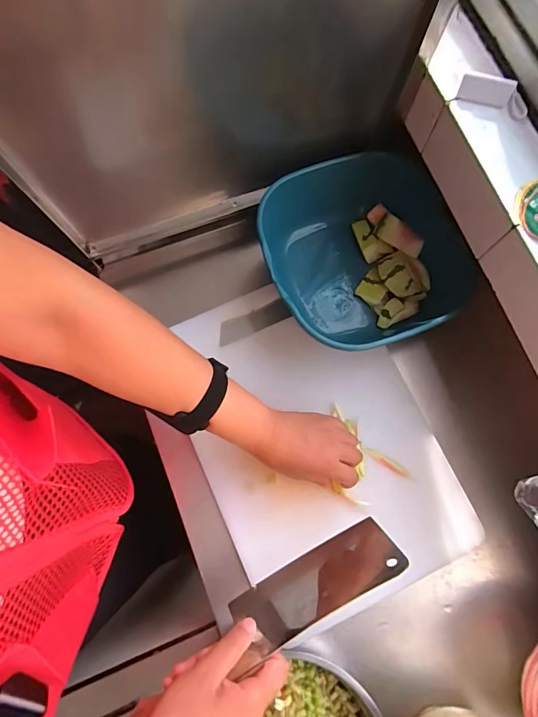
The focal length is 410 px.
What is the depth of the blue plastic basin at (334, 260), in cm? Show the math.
Opposite edges: (328, 161), (400, 340)
Real size ~ 26.1 cm
Size in pixels = sqrt((400 - 328)**2 + (340 - 161)**2) = 193 px
Depth = focal length * real size / size in pixels = 410 * 26.1 / 193 = 55.4 cm
